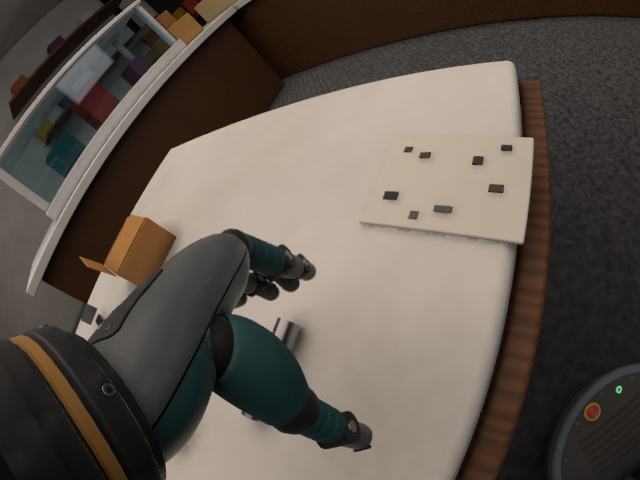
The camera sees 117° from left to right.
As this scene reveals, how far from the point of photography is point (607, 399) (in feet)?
1.532

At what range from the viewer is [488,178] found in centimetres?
28.1

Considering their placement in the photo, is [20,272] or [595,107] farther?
[20,272]

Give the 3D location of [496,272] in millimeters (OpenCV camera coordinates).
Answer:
(151, 28, 240)

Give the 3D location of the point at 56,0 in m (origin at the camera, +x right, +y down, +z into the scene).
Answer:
(-3.923, -3.566, 2.486)

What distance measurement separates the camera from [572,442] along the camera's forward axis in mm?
471

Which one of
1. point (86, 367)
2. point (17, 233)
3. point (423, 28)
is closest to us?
point (86, 367)

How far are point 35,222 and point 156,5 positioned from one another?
3.972 m

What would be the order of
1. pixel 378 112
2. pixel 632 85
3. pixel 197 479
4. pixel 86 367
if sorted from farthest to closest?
pixel 632 85 → pixel 378 112 → pixel 197 479 → pixel 86 367

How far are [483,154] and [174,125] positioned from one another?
7.946ft

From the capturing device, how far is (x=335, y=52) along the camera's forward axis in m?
2.594

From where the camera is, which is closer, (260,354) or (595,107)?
(260,354)

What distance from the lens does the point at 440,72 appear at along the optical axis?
412mm

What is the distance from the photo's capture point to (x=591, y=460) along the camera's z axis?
1.354ft

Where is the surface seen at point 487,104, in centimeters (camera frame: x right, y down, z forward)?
(21.0, -17.0, 33.1)

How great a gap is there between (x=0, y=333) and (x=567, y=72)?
641.1 cm

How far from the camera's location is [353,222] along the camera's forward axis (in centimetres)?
36.1

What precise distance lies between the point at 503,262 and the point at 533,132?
0.679 feet

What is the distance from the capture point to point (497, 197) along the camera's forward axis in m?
0.266

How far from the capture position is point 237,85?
256.7 centimetres

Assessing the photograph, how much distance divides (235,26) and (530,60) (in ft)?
8.813

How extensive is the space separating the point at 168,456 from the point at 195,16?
550.7 centimetres
